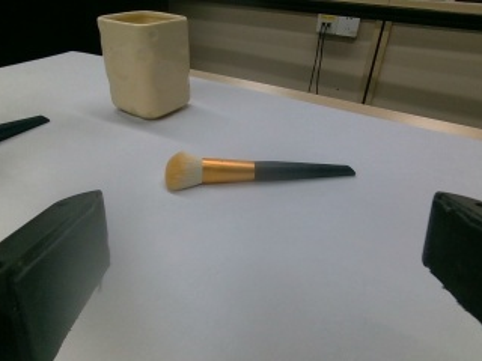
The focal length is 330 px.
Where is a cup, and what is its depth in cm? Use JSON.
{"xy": [143, 35], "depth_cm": 33.8}
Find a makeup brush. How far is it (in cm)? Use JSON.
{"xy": [190, 170], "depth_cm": 27.5}
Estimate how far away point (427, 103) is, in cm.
136.7
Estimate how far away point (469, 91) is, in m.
1.277
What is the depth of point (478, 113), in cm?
130.4
